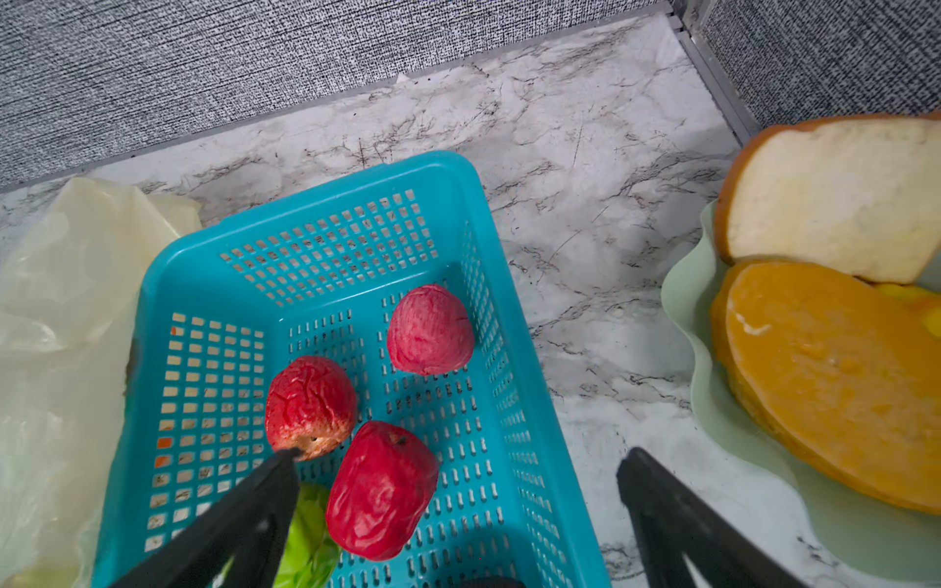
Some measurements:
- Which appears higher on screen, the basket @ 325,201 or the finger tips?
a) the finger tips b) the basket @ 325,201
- b) the basket @ 325,201
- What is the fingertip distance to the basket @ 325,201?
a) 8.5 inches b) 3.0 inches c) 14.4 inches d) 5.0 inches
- a) 8.5 inches
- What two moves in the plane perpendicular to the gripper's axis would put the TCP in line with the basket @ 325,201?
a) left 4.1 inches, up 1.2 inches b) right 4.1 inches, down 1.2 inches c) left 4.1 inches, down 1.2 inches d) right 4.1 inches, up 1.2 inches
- a) left 4.1 inches, up 1.2 inches
